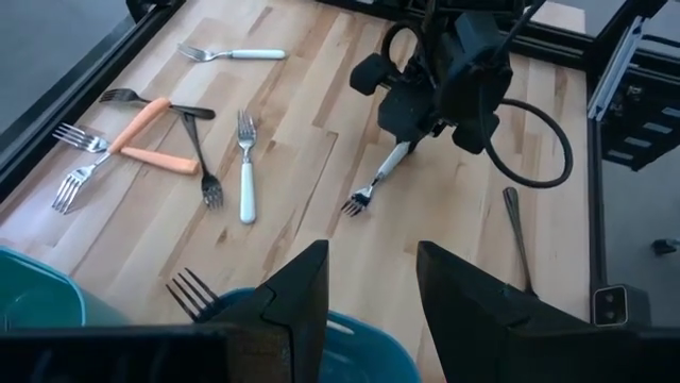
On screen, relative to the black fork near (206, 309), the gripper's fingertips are higher.
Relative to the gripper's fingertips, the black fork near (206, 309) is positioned 11.8 cm to the left, 12.1 cm down and 12.6 cm forward.
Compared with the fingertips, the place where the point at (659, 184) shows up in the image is higher.
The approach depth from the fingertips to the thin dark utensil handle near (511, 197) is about 34.2 cm.
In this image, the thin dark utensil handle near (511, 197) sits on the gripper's right.
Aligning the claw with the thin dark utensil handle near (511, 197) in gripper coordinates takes 21.8 cm to the right and 10.7 cm down.
